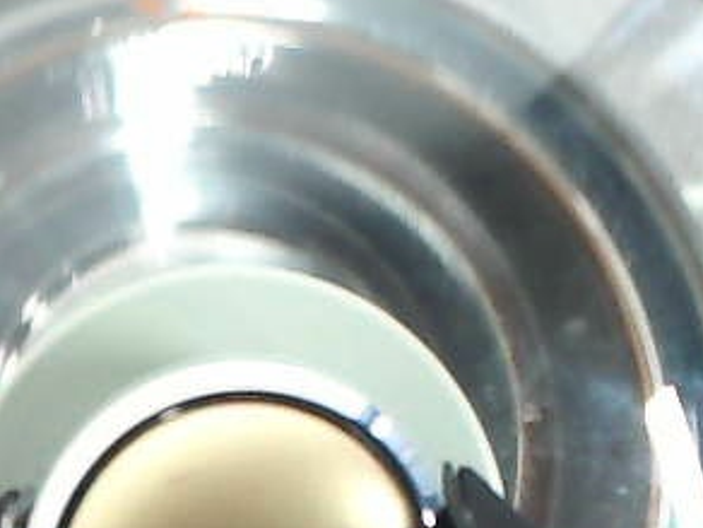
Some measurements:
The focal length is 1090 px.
Input: How far back from the lens is the surface at (509,521)?
Output: 10.6 cm.
Input: What is the distance between the camera and the surface at (87,495)?
Output: 10.6 cm.
Input: What is the Euclidean distance between the surface at (482,442) and the surface at (509,521)?
Output: 4.0 cm.
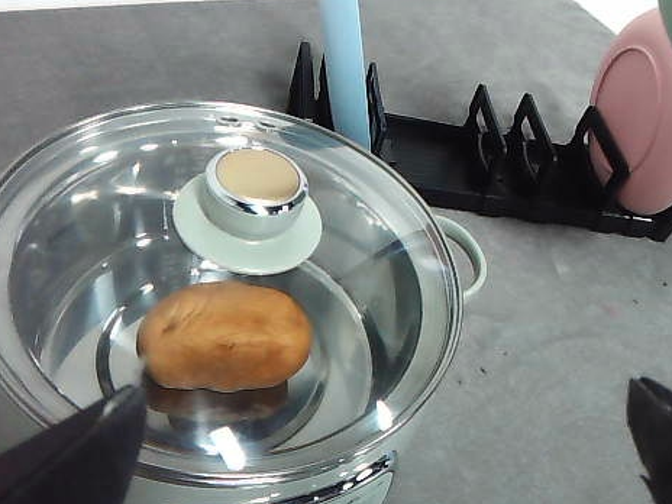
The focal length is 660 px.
Input: How far back from the lens is the surface at (504,464)?
Output: 45.6 cm.
Input: What is the distance between the camera and the surface at (362,332)?
Output: 43.5 cm.
Input: What is the Euclidean distance between the surface at (362,332) and the surface at (68,64)?
Output: 41.0 cm.
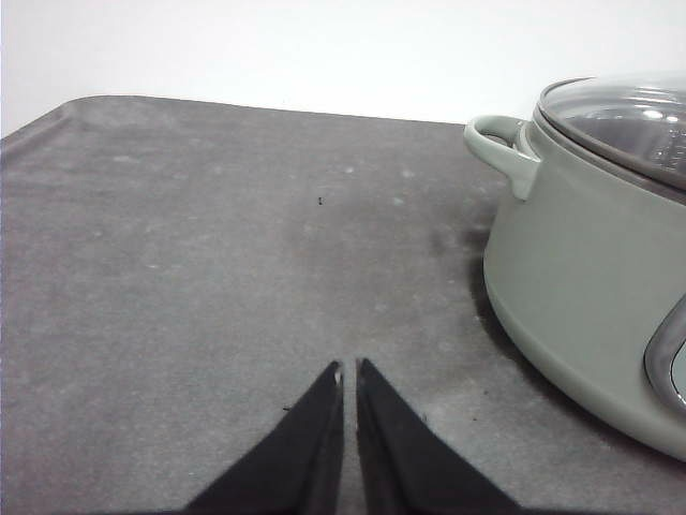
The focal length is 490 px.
Input: How far back from the lens is the surface at (503,133)?
Output: 31.9 cm.
Input: What is the distance between the camera and the surface at (366,378)?
Output: 11.6 cm.
Input: What is the Euclidean distance between the surface at (366,378) and the surface at (401,348)?
Output: 19.4 cm.
